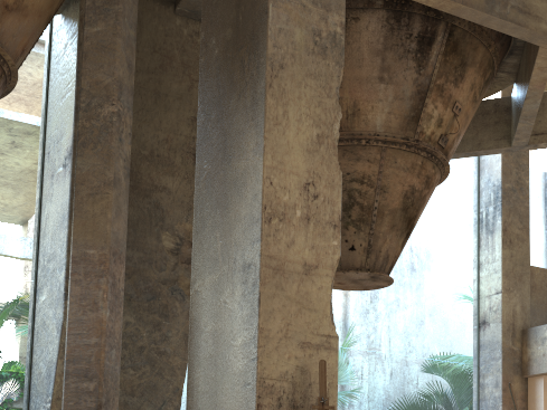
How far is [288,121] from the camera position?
271 inches

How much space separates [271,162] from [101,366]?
200 cm

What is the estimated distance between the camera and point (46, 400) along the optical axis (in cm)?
944

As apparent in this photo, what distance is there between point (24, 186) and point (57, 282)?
41.8 m

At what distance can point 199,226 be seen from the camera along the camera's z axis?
7439 millimetres

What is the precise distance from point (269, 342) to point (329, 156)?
142 cm

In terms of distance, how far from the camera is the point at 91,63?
316 inches

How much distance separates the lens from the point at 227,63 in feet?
24.6

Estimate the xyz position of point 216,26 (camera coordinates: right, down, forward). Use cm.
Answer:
(-43, -131, 778)

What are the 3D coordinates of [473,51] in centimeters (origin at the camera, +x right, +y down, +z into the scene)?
(203, -151, 1040)

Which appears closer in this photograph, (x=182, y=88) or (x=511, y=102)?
(x=182, y=88)

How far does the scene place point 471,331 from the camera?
6011cm

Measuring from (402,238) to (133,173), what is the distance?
9.34ft

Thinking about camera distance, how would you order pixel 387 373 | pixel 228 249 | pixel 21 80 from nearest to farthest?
pixel 228 249, pixel 21 80, pixel 387 373

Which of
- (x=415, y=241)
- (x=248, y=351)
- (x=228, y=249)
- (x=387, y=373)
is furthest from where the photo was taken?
(x=415, y=241)

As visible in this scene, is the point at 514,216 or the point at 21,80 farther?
the point at 21,80

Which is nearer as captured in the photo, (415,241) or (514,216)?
(514,216)

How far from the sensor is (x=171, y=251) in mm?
10178

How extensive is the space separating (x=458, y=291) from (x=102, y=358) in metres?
54.0

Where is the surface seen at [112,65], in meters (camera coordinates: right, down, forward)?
(-1.24, -1.05, 7.98)

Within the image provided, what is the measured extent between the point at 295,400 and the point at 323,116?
2002 mm

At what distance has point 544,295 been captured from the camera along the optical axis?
1505 cm

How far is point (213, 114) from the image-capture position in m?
7.56
